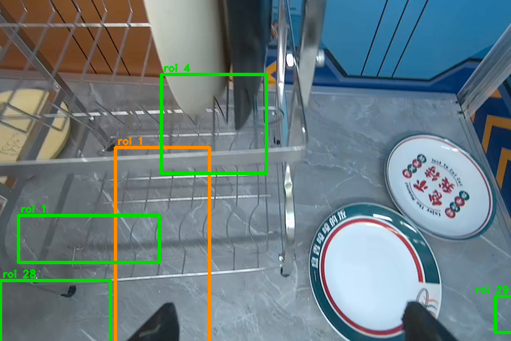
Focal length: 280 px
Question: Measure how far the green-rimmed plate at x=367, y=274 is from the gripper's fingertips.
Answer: 38.2 cm.

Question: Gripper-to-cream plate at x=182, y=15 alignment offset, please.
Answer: Left: 4.7 cm; up: 8.4 cm.

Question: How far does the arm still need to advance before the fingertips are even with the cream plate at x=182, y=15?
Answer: 7.8 cm.

